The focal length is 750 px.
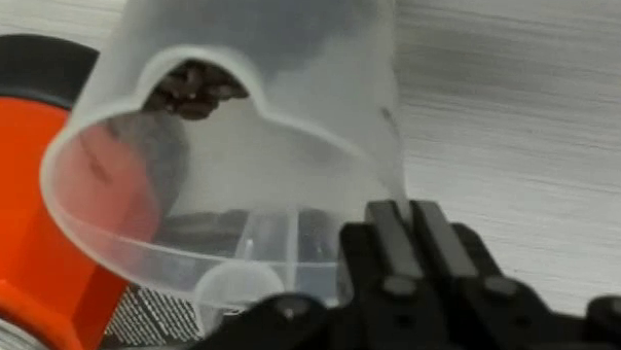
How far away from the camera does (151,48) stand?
158mm

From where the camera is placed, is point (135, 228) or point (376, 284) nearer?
point (376, 284)

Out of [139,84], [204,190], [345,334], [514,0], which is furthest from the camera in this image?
[514,0]

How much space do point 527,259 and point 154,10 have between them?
0.246 m

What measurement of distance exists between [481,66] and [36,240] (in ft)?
0.559

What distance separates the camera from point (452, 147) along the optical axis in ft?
1.024

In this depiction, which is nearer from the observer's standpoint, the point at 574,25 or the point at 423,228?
the point at 423,228

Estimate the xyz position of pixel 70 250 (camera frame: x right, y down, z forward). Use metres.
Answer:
(-0.084, 0.026, 0.258)

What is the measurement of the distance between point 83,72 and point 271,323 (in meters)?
0.198

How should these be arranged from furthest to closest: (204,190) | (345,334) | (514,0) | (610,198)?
(610,198), (514,0), (204,190), (345,334)

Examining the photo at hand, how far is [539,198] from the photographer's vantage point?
33.0 centimetres

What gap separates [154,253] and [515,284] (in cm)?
9.6

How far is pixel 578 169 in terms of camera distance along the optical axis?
1.037 ft

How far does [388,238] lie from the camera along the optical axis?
15.3cm

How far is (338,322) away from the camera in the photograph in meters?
0.127

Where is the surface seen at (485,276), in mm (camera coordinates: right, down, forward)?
(31, 18, 138)

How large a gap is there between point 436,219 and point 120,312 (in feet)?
0.824

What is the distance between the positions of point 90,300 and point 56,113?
0.237 feet

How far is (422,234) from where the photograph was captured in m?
0.162

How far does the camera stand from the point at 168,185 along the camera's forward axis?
0.200 meters

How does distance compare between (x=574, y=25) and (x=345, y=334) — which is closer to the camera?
(x=345, y=334)

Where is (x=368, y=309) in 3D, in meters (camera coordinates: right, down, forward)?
(0.009, 0.022, 0.124)

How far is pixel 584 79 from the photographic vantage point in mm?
283
